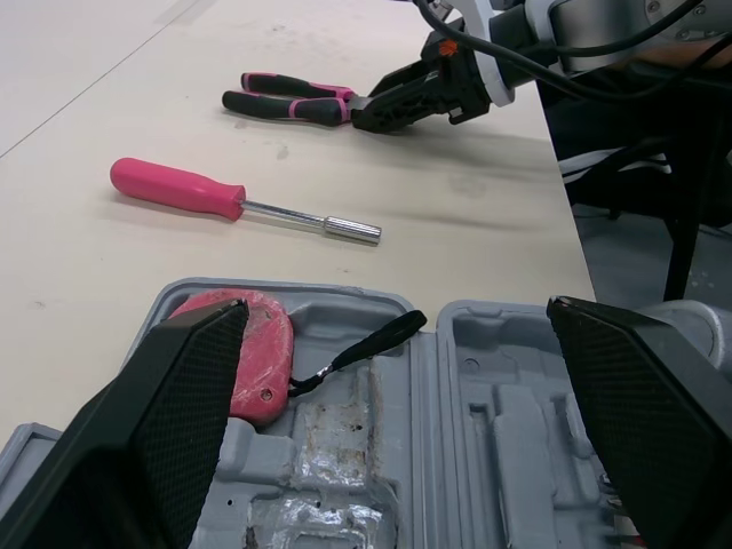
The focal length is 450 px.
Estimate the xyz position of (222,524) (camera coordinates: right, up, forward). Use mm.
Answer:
(-48, -83, 151)

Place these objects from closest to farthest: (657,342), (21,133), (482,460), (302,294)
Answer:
(657,342), (482,460), (302,294), (21,133)

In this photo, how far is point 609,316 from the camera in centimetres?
8.1

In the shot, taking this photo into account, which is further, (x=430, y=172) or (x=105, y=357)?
(x=430, y=172)

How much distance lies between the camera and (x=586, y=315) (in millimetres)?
88

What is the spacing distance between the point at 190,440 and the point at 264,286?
0.148m

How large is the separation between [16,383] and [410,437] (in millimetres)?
173

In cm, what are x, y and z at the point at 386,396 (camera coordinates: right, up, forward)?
(0.9, -4.8, 18.4)

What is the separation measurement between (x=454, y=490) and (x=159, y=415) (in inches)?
5.03

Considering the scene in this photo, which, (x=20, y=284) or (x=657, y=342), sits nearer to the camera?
(x=657, y=342)

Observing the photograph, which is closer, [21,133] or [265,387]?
[265,387]

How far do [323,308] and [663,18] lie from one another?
0.237 meters

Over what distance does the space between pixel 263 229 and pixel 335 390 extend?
0.401 ft

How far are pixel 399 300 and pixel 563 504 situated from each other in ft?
0.340

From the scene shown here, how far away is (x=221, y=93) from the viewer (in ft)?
1.294

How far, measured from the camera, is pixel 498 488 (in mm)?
162

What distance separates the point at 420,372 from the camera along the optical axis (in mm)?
191

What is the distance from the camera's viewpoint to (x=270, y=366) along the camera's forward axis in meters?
0.184

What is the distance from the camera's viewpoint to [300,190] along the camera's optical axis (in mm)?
297

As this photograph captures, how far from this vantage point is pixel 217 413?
84mm

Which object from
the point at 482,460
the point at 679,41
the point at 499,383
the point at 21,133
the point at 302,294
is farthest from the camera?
the point at 21,133

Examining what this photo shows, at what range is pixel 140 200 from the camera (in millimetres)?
287

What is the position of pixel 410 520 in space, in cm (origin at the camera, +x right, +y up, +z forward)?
(1.6, -8.3, 15.3)
